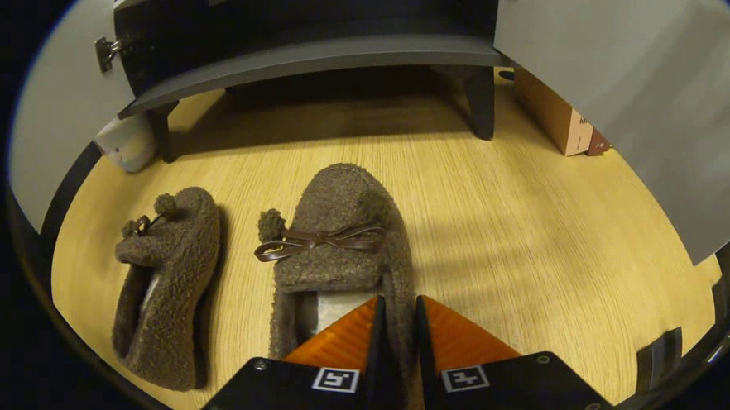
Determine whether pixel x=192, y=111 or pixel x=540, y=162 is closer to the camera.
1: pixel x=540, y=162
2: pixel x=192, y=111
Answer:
1
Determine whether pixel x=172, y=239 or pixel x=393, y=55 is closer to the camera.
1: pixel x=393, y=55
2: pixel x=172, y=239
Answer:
2
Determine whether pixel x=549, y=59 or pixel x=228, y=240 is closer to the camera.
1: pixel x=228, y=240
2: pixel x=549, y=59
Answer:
2
